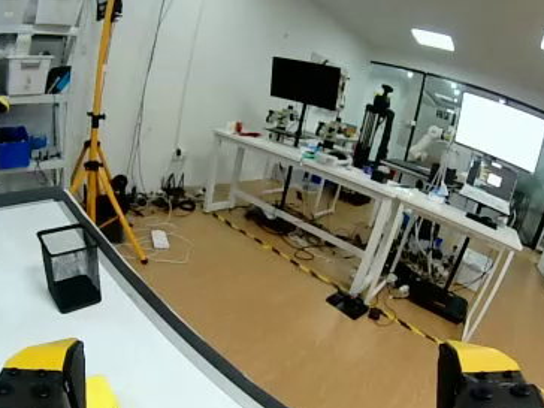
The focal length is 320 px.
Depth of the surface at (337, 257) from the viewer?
about 2.48m

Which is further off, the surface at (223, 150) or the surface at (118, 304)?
the surface at (223, 150)

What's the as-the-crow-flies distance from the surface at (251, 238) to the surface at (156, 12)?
about 2.13m

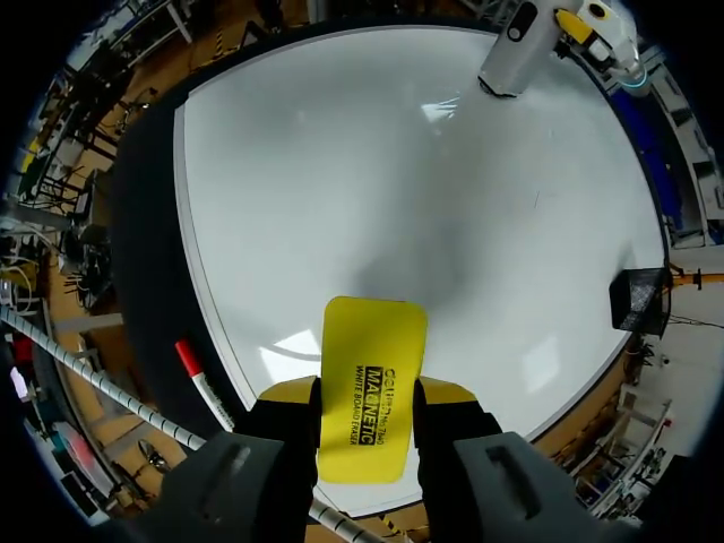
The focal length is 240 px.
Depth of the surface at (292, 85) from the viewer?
about 0.19m

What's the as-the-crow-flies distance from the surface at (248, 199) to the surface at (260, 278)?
about 0.07m

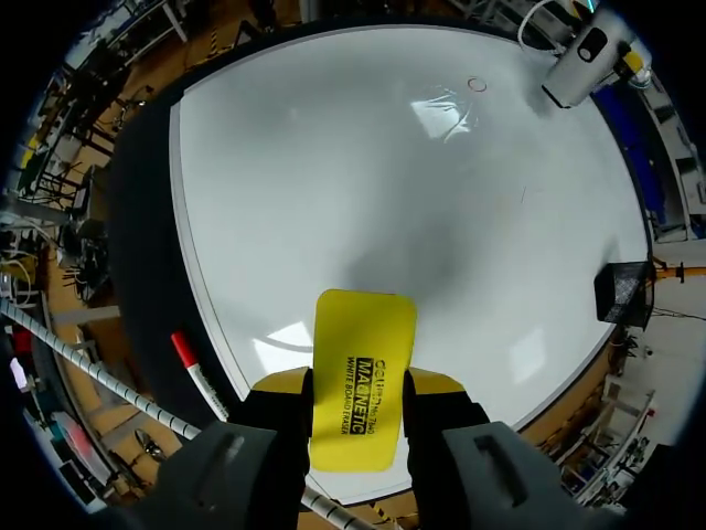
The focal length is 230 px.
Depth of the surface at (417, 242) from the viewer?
about 0.19m

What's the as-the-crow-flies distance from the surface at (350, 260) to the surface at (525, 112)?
about 0.32m

